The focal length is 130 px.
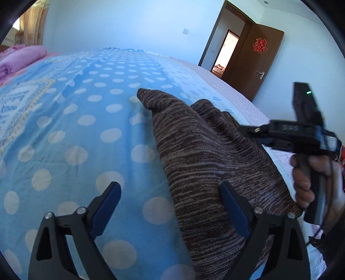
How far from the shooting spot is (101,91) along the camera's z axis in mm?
246

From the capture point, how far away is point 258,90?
173.6 centimetres

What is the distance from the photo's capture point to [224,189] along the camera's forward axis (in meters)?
0.100

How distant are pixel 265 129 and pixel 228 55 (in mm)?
4703

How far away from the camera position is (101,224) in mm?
66

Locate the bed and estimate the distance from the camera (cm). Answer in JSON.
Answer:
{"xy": [71, 133], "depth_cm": 14.9}

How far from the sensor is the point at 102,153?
14.5cm

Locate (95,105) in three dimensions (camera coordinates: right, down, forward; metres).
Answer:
(-0.135, -0.077, 0.208)

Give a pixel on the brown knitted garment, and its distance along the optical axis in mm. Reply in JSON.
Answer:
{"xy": [207, 163], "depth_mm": 125}

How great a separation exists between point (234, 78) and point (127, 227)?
285.6 centimetres

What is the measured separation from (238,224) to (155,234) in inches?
2.84

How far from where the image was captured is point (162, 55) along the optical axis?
3.217 feet

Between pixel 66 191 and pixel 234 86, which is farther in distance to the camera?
pixel 234 86

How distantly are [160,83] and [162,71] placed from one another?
162 mm

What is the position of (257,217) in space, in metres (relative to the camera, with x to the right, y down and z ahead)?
(0.053, 0.042, 0.056)

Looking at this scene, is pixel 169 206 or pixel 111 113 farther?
pixel 111 113

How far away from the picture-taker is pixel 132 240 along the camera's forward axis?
0.091 meters

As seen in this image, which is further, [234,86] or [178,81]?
[234,86]

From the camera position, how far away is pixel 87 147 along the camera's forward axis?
0.475 feet
